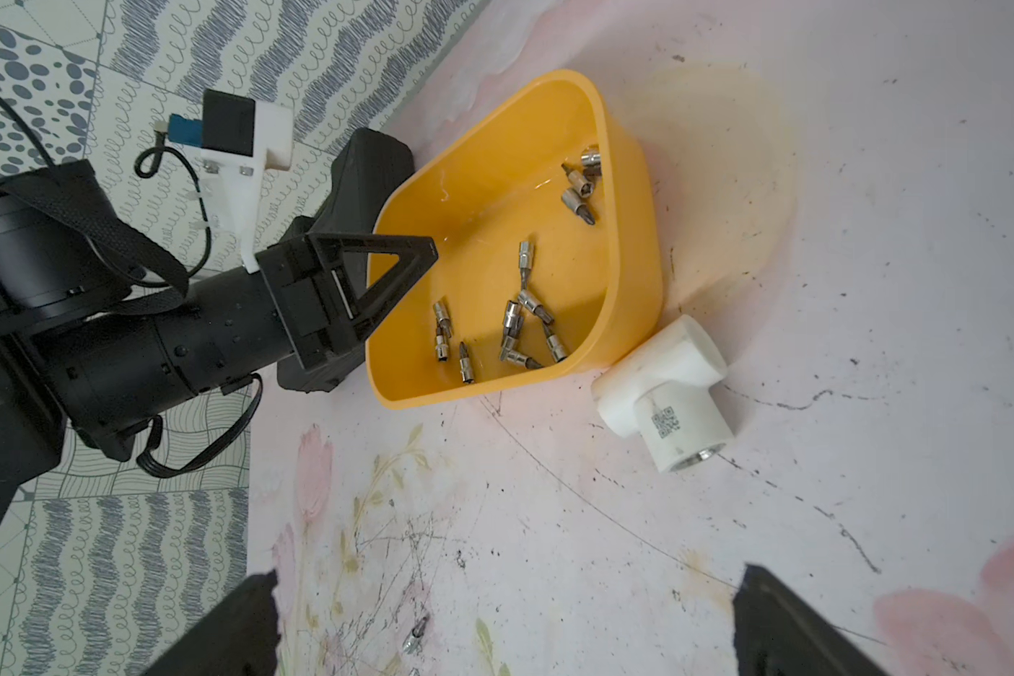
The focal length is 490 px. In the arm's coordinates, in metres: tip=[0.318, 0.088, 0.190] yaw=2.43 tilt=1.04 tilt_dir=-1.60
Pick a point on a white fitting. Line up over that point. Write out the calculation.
White fitting: at (653, 396)
Spot straight below the gripper: (803, 526)
Error right in the image ≈ -0.045 m
Error up in the image ≈ 0.054 m
Image right, in the arm's axes = (cos(yaw), sin(yaw)) = (cos(2.43), sin(2.43)) = (-0.757, 0.653)
Image up, in the arm's axes = (-sin(yaw), cos(yaw)) = (-0.653, -0.757)
Move = error right · image right + error up · image up = -0.045 · (-0.757, 0.653) + 0.054 · (-0.653, -0.757) = (-0.001, -0.070) m
Target = tip + move = (0.318, 0.088) + (-0.001, -0.070) = (0.317, 0.018) m
Length of the move = √((-0.001)² + (-0.070)²) = 0.070 m
Already lined up (within 0.02 m)? 0.070 ≥ 0.02, so no
